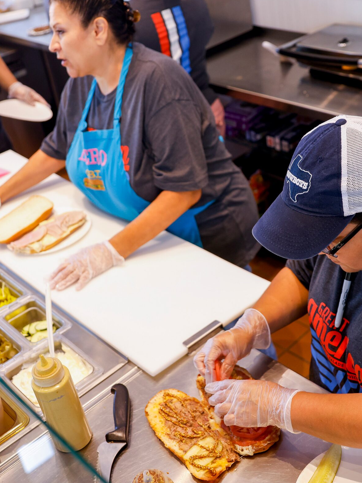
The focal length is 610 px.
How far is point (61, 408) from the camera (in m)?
1.30
